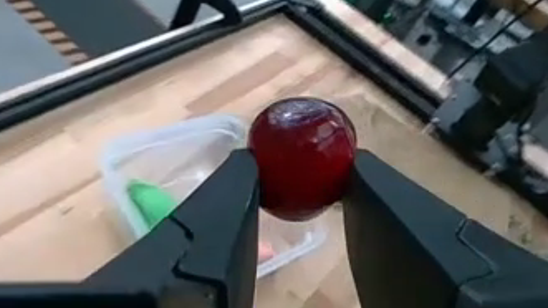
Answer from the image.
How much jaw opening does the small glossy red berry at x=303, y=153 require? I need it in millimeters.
about 19mm
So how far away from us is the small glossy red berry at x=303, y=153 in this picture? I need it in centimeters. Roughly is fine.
about 10cm
